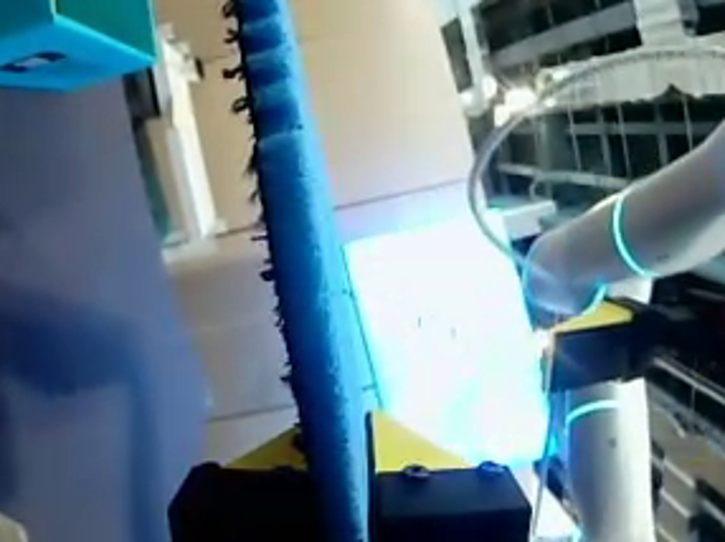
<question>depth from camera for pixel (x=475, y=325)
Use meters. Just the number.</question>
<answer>2.05</answer>
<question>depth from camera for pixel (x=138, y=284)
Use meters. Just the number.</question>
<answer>0.82</answer>
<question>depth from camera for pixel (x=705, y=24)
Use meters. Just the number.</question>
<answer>4.00</answer>
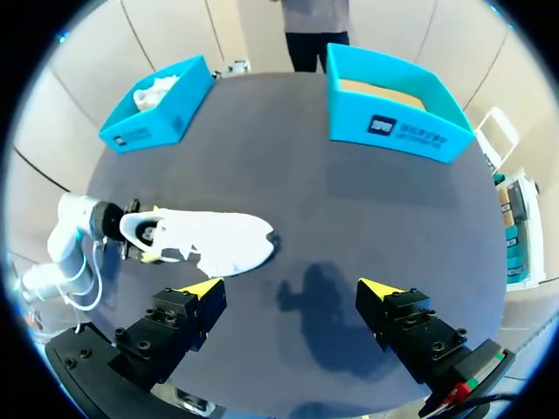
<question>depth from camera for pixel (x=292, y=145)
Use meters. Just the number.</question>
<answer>0.39</answer>
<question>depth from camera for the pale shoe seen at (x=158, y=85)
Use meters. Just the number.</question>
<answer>0.39</answer>
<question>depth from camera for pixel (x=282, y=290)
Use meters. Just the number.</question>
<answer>0.30</answer>
